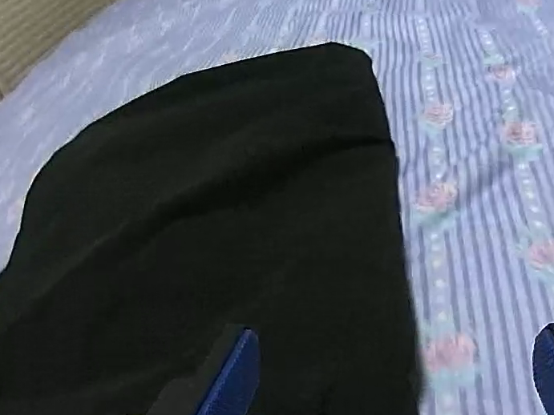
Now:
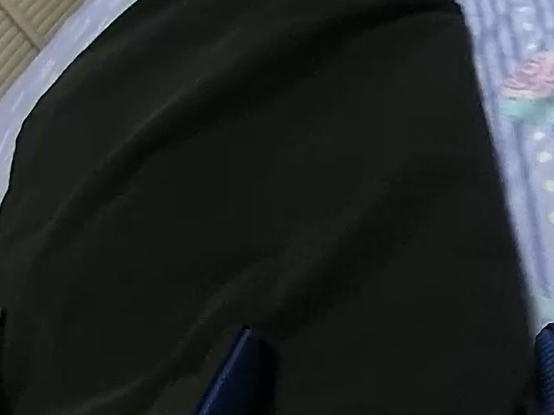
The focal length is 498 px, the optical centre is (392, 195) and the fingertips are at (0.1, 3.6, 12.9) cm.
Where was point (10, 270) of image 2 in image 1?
[22, 295]
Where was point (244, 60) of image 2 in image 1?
[243, 167]
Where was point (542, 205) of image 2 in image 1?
[430, 275]
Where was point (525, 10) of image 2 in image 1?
[438, 149]
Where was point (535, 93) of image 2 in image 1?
[435, 209]
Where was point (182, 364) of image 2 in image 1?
[170, 372]
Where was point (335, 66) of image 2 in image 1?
[305, 179]
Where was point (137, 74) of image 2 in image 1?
[153, 160]
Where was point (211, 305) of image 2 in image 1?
[201, 335]
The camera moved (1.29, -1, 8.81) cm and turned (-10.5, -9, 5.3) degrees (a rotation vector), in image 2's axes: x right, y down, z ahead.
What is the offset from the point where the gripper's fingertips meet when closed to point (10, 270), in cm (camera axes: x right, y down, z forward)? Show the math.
Same point in image 1: (22, 295)
Lens distortion: too large to triangulate
Depth: about 17.2 cm
Right of the camera: about -17.1 cm
Down from the camera: about 3.3 cm
Offset = (right, down, depth) - fingertips = (-17.1, 3.3, 17.2) - (0.1, 3.6, 12.9) = (-17.2, -0.3, 4.3) cm
Between the fingers? no
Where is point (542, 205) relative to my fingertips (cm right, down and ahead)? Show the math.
Same point in image 1: (430, 275)
Lens distortion: too large to triangulate
Depth: about 13.4 cm
Right of the camera: about 4.2 cm
Down from the camera: about 0.3 cm
Offset = (right, down, depth) - fingertips = (4.2, 0.3, 13.4) - (0.1, 3.6, 12.9) = (4.1, -3.3, 0.5) cm
Between the fingers? no
